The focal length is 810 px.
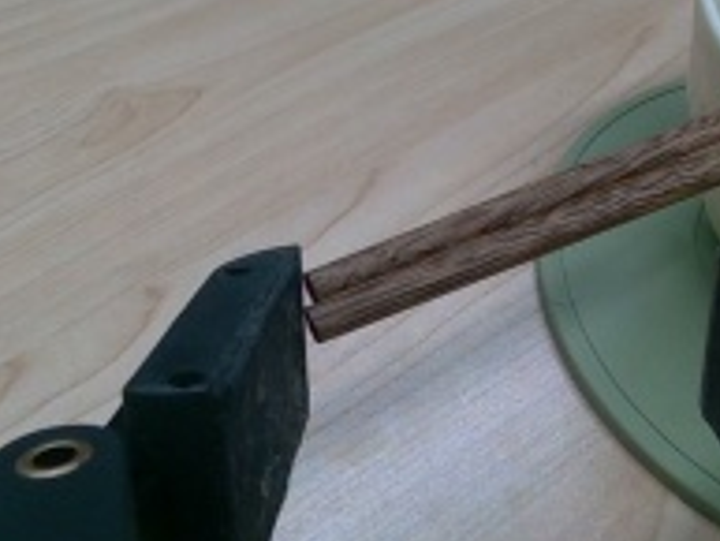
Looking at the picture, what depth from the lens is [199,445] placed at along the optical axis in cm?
7.1

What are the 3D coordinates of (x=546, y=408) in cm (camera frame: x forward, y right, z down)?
(16.9, 4.0, 2.9)

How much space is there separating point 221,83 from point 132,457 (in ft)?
0.63

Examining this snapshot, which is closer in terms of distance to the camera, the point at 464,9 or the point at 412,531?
the point at 412,531

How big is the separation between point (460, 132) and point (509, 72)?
0.107 feet

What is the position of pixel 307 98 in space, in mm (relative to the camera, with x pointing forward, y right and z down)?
(241, -15, -51)

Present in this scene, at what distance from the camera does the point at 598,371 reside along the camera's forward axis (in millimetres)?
169

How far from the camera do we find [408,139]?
0.746 ft

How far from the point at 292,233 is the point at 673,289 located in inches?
3.66

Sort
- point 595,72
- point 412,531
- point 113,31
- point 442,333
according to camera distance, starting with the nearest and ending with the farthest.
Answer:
point 412,531, point 442,333, point 595,72, point 113,31

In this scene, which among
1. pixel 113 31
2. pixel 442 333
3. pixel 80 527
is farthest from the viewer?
pixel 113 31

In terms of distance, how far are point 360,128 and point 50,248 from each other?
0.287 ft

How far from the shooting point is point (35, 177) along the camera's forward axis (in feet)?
0.73

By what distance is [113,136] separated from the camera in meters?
0.23

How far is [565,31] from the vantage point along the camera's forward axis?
10.19 inches

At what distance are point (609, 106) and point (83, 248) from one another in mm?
150

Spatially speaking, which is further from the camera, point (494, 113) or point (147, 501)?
point (494, 113)

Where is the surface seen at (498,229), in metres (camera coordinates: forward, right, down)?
(0.106, 0.018, -0.005)

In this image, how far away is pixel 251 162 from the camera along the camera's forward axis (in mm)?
224

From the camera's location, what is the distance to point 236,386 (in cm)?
7.4

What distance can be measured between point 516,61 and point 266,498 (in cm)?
19.8

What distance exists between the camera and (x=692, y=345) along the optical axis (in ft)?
0.56

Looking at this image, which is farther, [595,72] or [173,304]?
[595,72]
